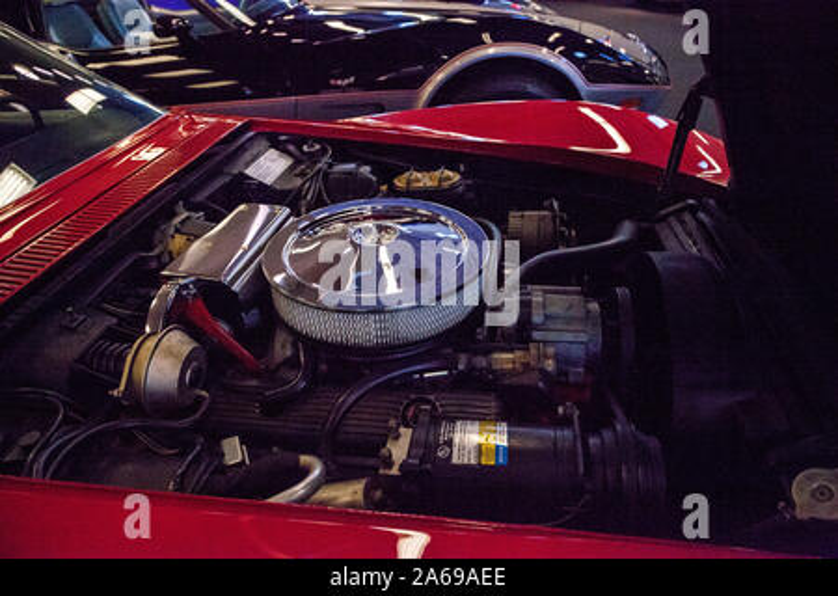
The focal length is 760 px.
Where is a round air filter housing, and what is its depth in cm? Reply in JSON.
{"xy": [377, 272], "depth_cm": 122.0}
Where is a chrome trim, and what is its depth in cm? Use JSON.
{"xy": [231, 248], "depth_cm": 133.3}
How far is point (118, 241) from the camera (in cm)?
132.0
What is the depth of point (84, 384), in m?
1.170
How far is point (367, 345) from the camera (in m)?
1.199
